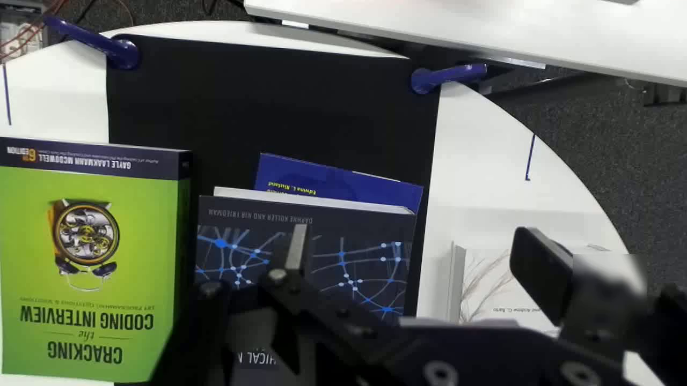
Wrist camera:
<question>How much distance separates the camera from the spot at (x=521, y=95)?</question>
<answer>749 millimetres from the camera.</answer>
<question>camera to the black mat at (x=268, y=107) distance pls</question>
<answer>423 millimetres.</answer>
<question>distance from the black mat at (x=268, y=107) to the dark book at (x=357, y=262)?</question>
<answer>Approximately 204 millimetres.</answer>
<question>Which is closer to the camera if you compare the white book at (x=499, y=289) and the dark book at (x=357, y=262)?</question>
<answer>The dark book, by the look of it.</answer>
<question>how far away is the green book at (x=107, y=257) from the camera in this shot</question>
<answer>Approximately 385 millimetres.</answer>
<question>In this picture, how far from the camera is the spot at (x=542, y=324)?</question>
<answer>The camera is 448 millimetres from the spot at (x=542, y=324).</answer>
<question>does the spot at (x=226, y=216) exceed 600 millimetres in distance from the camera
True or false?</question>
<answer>False.</answer>
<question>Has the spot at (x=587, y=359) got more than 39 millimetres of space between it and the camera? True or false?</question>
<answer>True.</answer>
